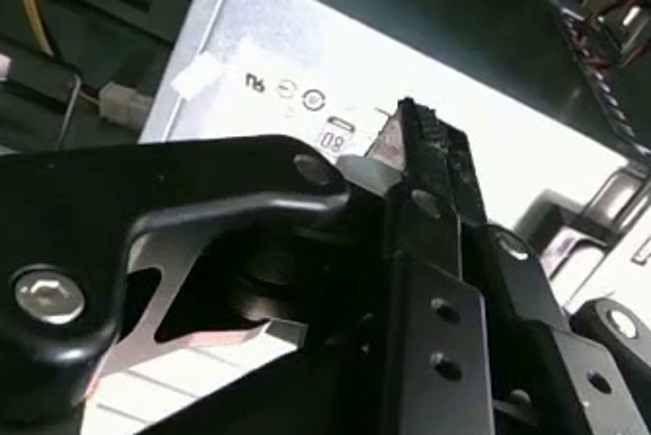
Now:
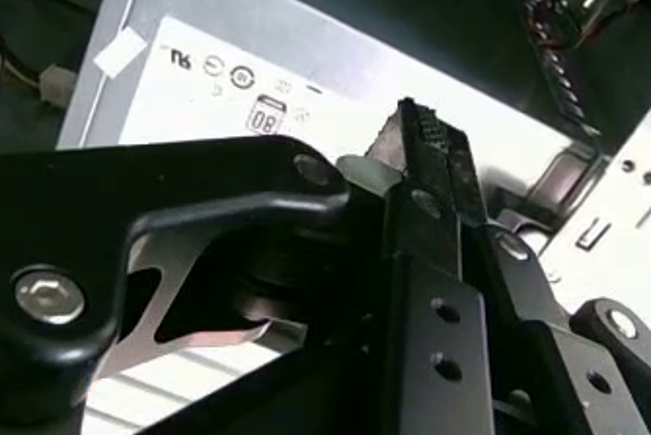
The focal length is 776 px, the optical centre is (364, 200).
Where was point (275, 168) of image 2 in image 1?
on the gripper
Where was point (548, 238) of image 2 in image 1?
[604, 254]
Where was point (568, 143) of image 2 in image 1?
[624, 162]
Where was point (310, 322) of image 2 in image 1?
on the gripper
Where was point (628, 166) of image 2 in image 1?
out of view
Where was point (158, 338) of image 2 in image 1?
on the gripper
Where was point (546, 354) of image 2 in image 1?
on the gripper
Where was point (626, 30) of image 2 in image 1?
out of view
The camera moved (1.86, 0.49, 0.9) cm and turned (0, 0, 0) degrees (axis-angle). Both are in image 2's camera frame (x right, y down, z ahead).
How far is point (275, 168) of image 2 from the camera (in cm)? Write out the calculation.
Same point in image 1: it moves with the camera, so can't triangulate
Depth ≈ 11.2 cm
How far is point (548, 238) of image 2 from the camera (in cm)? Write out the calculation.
Same point in image 1: (604, 254)
Lens distortion: small
Corrected for the turn = (604, 254) rotated by (0, 0, 0) degrees = (604, 254)
Disparity in x = 604 − 548 = 56 px
Pixels from centre = 604 − 364 = 240 px
Depth = (focal length × move right − pixels from centre × move ahead) / disparity = (776 × 1.86 − 240 × 0.9) / 56 = (1443.36 − 216) / 56 = 1227.36 / 56 = 21.9 cm
